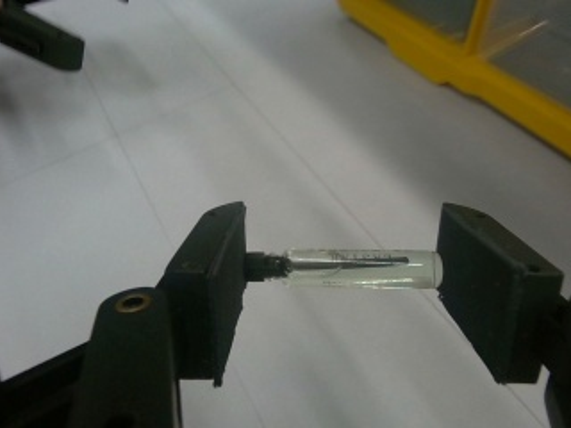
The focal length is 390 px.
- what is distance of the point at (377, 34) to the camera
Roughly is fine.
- 31cm, roughly.
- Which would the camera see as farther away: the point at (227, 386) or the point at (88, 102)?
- The point at (88, 102), by depth.
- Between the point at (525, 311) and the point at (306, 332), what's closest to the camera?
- Looks like the point at (525, 311).
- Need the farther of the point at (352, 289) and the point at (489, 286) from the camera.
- Probably the point at (352, 289).
